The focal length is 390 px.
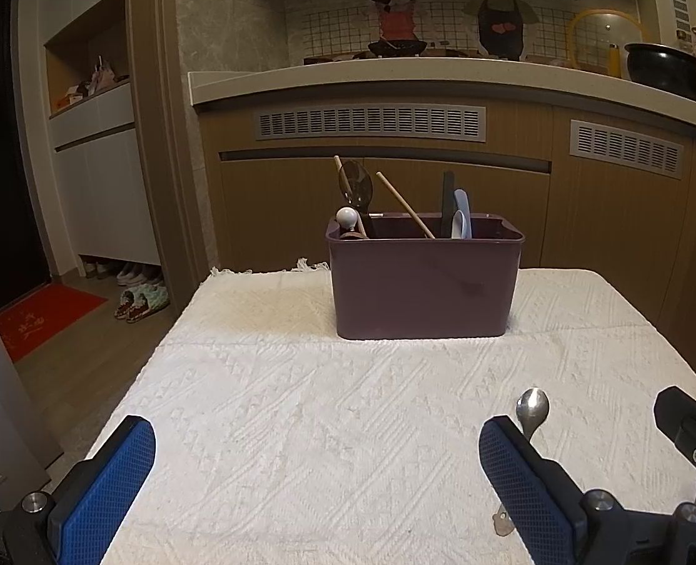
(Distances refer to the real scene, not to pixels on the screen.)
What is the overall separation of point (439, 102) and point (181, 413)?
788mm

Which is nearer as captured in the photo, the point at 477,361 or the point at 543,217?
the point at 477,361

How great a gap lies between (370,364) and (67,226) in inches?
88.74

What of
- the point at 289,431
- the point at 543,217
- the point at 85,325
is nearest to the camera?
the point at 289,431

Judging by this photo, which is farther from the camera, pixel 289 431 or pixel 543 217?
pixel 543 217

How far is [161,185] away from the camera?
3.333 feet

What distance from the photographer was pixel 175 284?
116.7 centimetres

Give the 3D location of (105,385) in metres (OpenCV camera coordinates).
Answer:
(-0.786, 0.327, 1.042)

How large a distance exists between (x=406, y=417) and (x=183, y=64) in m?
1.093

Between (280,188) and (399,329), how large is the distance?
0.757m

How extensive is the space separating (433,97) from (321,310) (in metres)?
0.604

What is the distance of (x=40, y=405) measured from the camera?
3.035ft

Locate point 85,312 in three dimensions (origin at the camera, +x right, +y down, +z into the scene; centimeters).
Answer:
(-122.1, 12.2, 149.5)

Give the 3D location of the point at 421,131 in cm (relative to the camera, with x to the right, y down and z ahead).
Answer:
(17.2, -34.5, 82.4)

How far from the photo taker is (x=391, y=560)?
0.577 ft

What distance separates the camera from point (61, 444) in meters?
0.794

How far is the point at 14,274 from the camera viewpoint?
5.215 feet

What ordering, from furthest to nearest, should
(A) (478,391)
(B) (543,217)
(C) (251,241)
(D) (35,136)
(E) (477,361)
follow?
1. (D) (35,136)
2. (C) (251,241)
3. (B) (543,217)
4. (E) (477,361)
5. (A) (478,391)

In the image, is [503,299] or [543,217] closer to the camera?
[503,299]

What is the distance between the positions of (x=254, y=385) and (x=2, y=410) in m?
0.740

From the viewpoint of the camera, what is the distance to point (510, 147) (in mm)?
762

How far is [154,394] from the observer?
12.09 inches

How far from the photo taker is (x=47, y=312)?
149.2 cm
